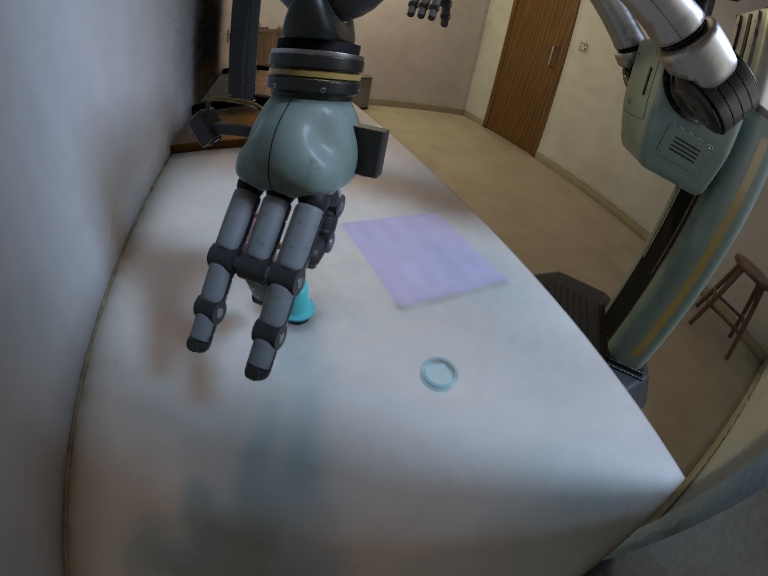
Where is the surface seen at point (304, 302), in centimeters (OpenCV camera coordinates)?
(-6.7, 1.2, 29.0)

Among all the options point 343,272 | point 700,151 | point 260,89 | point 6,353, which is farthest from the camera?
point 260,89

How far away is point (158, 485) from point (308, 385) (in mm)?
136

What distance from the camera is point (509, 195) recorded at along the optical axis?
82.41 inches

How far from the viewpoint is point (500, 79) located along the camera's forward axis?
3.225 metres

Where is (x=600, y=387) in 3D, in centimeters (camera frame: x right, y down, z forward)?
(21.5, 9.9, 29.3)

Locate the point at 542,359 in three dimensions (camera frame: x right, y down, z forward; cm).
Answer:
(15.4, 7.0, 31.3)

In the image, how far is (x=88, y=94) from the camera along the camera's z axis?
8.43 inches

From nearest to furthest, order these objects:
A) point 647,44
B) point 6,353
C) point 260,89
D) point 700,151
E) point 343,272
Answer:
1. point 6,353
2. point 343,272
3. point 700,151
4. point 647,44
5. point 260,89

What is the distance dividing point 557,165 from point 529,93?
0.834 meters

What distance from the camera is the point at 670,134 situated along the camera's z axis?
40.9cm

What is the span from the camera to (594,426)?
0.258 m

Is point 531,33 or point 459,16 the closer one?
point 531,33

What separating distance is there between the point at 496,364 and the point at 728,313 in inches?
93.68

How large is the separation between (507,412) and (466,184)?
2.021 metres

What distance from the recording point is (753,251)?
4.115 ft

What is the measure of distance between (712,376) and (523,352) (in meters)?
1.642

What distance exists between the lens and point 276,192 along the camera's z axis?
0.650ft

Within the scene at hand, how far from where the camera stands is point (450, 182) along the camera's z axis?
206.9 cm

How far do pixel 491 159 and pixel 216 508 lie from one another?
292.0 centimetres

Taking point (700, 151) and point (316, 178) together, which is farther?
point (700, 151)

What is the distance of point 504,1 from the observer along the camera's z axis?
2.809m

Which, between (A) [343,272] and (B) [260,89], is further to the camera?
(B) [260,89]
